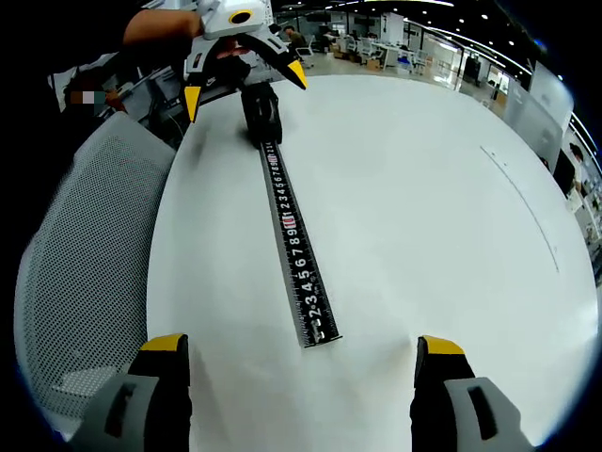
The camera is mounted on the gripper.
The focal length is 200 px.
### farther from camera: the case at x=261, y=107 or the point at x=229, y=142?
the point at x=229, y=142

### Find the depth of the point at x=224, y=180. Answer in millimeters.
223 millimeters

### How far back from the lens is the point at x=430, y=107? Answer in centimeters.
31.8 centimeters

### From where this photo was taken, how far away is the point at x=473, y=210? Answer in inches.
6.9 inches

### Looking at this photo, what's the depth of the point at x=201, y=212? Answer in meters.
0.201 meters

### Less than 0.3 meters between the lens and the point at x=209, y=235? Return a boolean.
true

